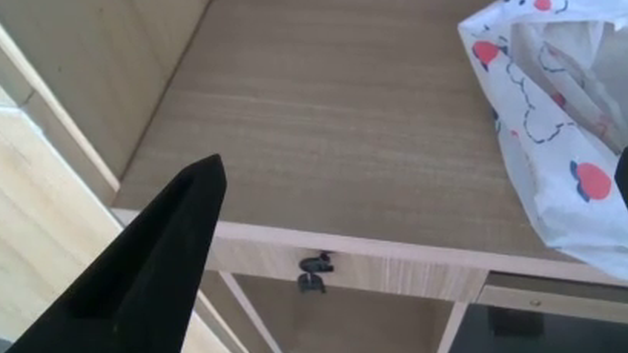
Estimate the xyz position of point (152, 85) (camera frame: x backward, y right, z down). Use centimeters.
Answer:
(-48.0, -14.6, -8.3)

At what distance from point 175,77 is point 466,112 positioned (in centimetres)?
28.2

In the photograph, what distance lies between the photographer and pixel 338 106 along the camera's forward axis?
472 millimetres

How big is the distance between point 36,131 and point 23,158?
1.72 inches

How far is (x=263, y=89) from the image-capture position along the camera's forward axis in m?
0.491

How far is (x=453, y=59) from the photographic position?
49.8 cm

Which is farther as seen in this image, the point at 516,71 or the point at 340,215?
the point at 340,215

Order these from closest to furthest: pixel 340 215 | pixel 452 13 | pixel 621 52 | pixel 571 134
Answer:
1. pixel 571 134
2. pixel 340 215
3. pixel 621 52
4. pixel 452 13

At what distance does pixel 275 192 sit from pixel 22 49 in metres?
0.197

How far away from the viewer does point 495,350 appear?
1005 millimetres

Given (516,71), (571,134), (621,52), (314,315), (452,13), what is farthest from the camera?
(314,315)

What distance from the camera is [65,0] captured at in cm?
36.2

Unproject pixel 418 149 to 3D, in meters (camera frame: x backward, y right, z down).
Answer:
(-0.437, 0.093, -0.023)

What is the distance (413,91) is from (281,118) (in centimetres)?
12.8

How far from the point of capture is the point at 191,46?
1.748 ft

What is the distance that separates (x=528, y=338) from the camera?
39.60 inches

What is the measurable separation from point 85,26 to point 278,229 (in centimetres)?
20.5

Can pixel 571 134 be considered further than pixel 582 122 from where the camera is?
No

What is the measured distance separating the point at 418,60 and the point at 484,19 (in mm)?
92

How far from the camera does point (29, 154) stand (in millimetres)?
390

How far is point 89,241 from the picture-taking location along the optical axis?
507 mm

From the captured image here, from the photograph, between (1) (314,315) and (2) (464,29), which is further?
(1) (314,315)

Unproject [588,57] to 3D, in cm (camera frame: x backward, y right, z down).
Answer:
(-47.4, 27.4, -11.9)
